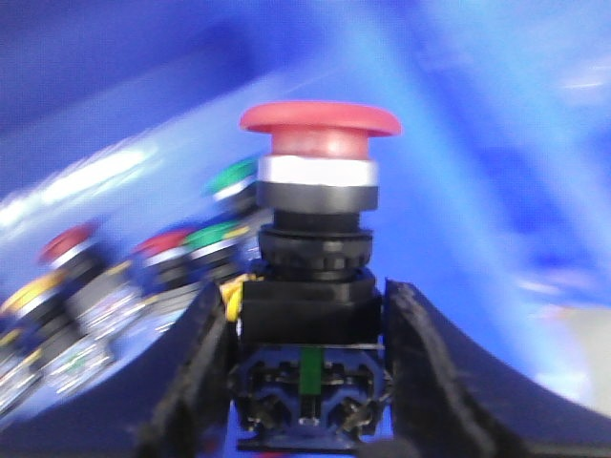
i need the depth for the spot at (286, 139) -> That's 10.7 cm.
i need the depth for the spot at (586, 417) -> That's 6.2 cm.
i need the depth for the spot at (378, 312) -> That's 11.1 cm.
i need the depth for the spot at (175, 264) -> That's 31.5 cm.
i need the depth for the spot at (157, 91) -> That's 37.1 cm.
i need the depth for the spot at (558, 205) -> That's 21.6 cm.
